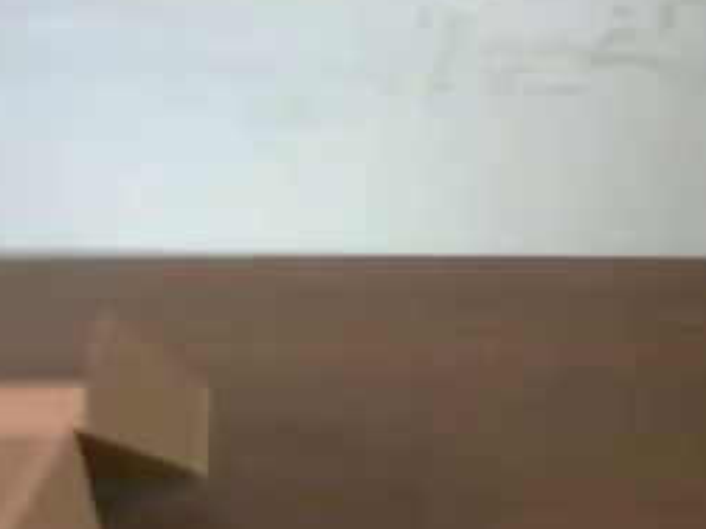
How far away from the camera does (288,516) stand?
385mm

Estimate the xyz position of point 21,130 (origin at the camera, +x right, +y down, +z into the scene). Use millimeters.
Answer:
(-204, -82, 627)

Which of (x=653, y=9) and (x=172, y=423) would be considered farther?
(x=653, y=9)

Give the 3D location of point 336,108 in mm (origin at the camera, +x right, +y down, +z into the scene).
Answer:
(-8, -97, 599)

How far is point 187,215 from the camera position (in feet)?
2.098

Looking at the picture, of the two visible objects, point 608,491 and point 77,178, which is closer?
point 608,491

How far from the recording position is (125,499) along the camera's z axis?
1.327 ft

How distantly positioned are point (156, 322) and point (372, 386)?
151 millimetres

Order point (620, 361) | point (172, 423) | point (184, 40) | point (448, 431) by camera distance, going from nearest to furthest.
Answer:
point (172, 423)
point (448, 431)
point (620, 361)
point (184, 40)

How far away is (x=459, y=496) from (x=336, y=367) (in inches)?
5.12

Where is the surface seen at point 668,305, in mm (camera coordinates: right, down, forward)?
(196, 25, 547)

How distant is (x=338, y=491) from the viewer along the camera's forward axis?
1.309 feet

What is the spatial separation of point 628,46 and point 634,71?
0.053 ft

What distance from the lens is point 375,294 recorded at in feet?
1.899

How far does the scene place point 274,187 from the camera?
62.5 cm

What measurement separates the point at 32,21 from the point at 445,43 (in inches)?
9.68

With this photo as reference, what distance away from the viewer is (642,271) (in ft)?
1.946

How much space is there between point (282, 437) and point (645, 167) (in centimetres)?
30.9

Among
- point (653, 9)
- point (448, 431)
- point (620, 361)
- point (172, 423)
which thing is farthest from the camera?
point (653, 9)

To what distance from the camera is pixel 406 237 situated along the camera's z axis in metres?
0.630

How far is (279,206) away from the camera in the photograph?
63.1 cm

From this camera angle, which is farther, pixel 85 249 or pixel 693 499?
pixel 85 249

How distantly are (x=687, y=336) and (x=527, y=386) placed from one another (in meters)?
0.112
